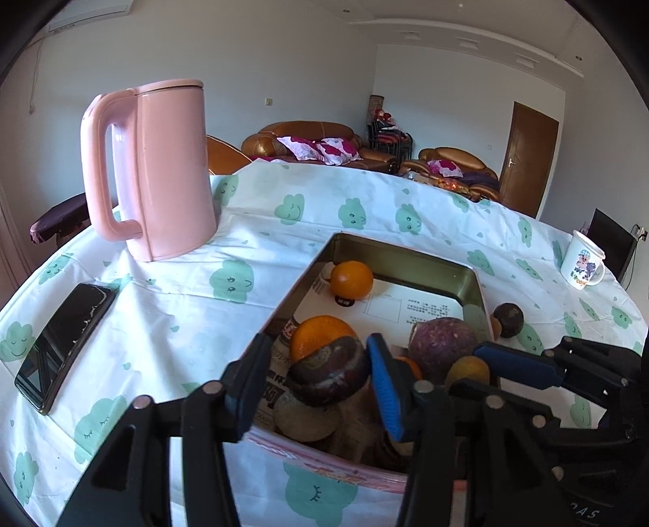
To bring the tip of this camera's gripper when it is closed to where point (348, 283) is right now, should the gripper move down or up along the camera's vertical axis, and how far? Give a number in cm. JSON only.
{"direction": "up", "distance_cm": 2.9}

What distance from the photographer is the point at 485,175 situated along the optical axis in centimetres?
285.6

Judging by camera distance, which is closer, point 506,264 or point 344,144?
point 506,264

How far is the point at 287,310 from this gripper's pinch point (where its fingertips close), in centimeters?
4.9

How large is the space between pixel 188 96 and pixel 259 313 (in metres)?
0.252

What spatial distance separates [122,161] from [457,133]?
4598 mm

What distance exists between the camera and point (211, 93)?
1.756 m

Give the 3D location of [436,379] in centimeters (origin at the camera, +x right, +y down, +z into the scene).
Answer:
(7.8, 6.7, 14.0)

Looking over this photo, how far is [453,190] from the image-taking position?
1870 millimetres

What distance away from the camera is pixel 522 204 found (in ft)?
9.948

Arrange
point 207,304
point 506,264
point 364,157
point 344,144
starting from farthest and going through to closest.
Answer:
point 364,157, point 344,144, point 506,264, point 207,304

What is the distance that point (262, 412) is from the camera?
0.131 meters

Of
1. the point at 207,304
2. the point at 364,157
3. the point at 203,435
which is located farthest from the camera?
the point at 364,157

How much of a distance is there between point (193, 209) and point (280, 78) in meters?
3.050

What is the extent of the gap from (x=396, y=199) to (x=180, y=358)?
377mm

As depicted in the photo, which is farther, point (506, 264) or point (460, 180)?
point (460, 180)

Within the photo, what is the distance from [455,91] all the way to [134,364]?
487.1 centimetres

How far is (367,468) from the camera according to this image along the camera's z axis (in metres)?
0.079

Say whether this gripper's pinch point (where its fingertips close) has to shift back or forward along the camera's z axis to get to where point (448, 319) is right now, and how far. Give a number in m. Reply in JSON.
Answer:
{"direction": "forward", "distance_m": 0.024}

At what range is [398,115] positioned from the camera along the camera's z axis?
11.999ft

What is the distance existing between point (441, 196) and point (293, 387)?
16.27 inches

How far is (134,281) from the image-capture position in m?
0.216

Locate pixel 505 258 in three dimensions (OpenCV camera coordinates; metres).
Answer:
(0.318, -0.031, 0.330)

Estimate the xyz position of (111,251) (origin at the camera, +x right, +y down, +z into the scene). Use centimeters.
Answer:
(-29.2, -3.7, 26.0)

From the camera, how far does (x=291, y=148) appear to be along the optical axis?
225.6 cm

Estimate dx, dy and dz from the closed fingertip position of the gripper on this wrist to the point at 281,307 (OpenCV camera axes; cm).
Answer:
(-2.3, -1.6, 2.6)

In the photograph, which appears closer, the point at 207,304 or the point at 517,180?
the point at 207,304
